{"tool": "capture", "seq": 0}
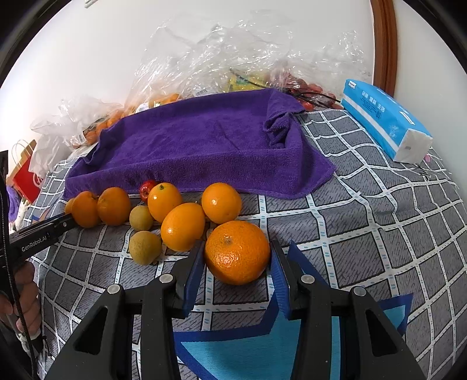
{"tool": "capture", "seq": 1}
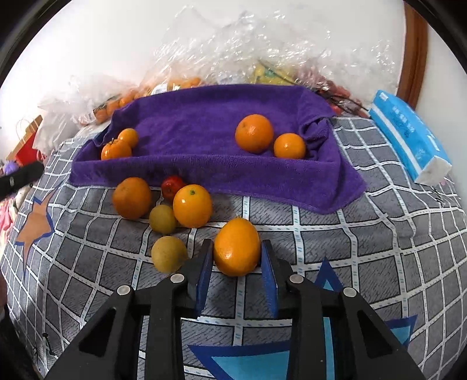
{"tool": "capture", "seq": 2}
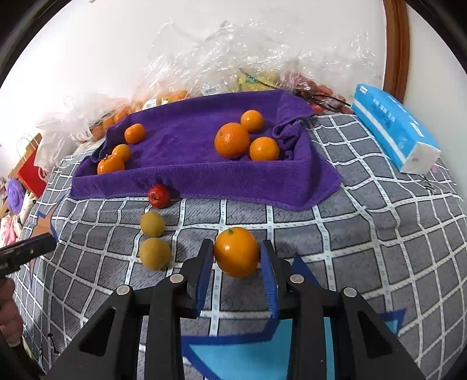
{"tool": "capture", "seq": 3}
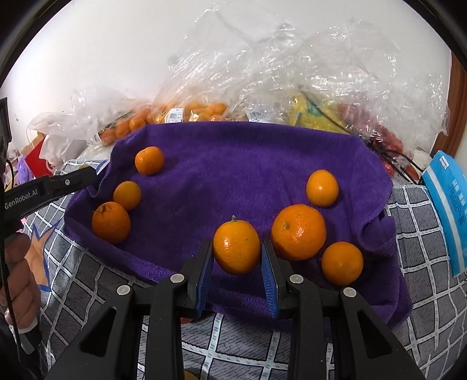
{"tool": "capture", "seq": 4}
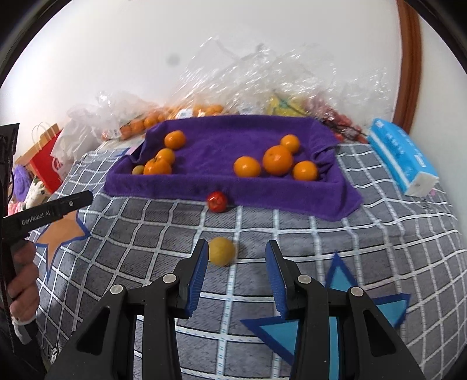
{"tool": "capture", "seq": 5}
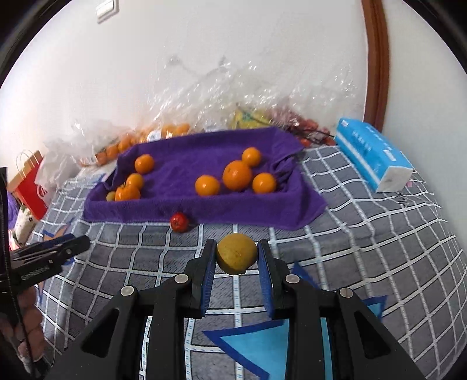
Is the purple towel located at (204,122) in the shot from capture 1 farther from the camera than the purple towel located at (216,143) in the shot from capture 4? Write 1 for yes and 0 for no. 0
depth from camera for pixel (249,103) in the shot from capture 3 around 24.0 centimetres
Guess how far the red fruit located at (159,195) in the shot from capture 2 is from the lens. around 16.7 centimetres
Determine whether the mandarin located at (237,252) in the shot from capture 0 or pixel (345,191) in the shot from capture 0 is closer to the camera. the mandarin located at (237,252) in the shot from capture 0
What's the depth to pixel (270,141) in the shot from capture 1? around 17.9 centimetres
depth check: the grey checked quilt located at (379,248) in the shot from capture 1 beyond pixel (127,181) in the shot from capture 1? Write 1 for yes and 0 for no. 0
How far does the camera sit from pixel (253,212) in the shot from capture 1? around 15.2 centimetres
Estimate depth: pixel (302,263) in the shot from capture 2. around 12.0 centimetres
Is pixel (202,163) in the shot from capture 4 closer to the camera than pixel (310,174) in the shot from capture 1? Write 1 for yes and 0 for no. 0
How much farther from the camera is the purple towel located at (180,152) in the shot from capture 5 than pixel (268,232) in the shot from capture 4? 17.8 centimetres
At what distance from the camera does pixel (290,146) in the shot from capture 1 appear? around 16.0 centimetres
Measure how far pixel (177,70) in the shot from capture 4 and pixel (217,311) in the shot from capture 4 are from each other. around 55.9 centimetres
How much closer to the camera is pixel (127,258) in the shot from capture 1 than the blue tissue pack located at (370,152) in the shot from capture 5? 9.0 centimetres
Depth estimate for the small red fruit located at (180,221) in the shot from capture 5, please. around 20.7 centimetres
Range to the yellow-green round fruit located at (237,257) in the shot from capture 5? around 10.4 centimetres
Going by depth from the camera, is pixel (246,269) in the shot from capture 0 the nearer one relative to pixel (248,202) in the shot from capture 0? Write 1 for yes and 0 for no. 1
